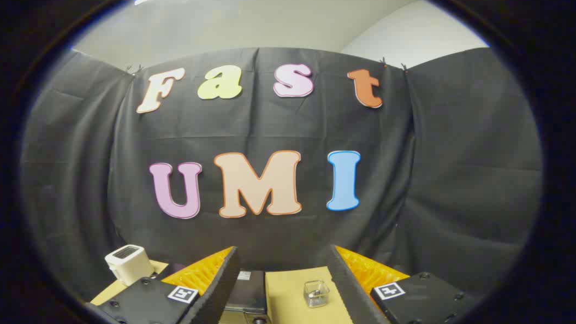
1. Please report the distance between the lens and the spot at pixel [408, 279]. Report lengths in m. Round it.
It's 0.06 m away.
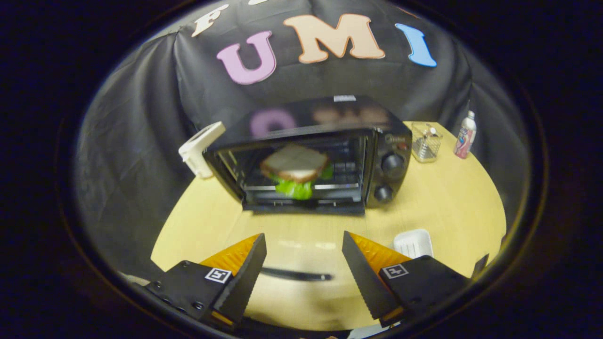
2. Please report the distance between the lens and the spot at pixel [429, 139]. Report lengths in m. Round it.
It's 0.32 m away.
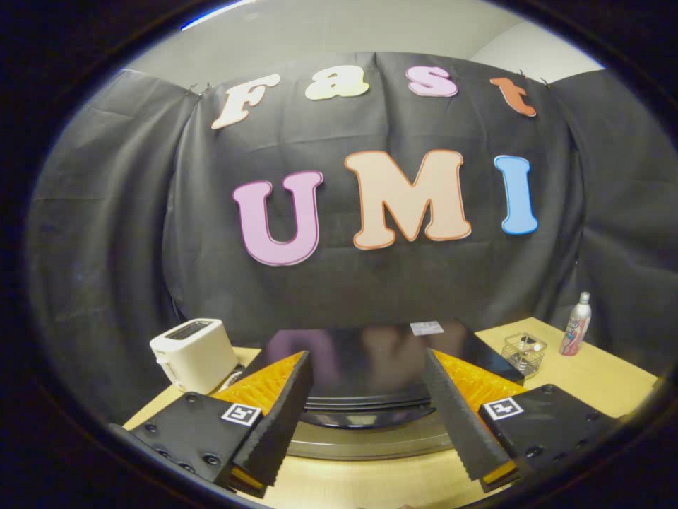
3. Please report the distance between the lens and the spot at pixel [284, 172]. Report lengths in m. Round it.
It's 0.67 m away.
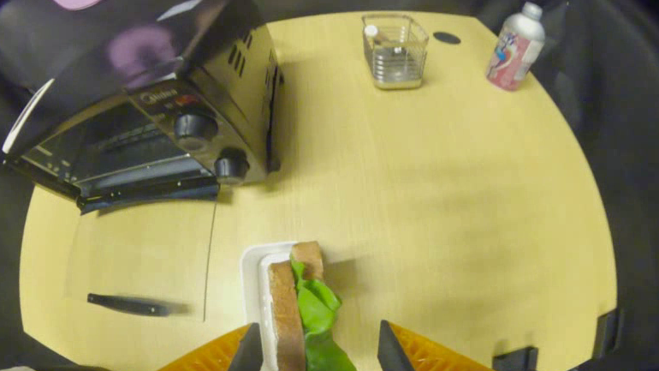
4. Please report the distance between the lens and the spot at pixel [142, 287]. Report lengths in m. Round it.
It's 0.28 m away.
